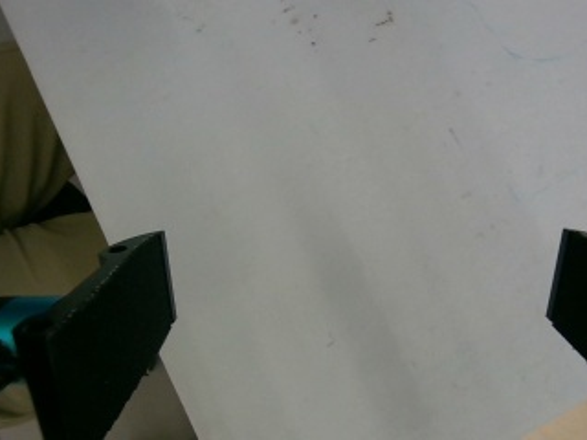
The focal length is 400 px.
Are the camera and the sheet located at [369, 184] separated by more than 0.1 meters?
Yes.

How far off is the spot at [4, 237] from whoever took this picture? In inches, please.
16.9 inches.

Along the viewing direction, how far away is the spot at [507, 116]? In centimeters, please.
26.2 centimeters.

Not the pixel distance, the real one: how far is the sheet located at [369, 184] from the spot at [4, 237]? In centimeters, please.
39.1 centimeters.

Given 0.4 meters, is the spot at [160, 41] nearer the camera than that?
Yes.

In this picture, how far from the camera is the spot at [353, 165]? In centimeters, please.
26.6 centimeters.

